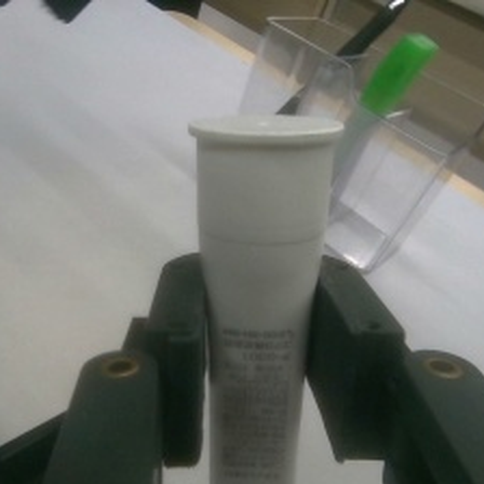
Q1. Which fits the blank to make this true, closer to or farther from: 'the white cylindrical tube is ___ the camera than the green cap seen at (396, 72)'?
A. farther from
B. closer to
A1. B

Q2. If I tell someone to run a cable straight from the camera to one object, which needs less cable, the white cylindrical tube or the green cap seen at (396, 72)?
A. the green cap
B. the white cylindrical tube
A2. B

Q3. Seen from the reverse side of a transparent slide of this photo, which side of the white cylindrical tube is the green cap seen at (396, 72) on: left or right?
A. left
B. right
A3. A

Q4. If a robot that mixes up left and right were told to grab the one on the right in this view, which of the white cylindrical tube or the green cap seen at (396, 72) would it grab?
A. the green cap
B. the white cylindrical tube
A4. B

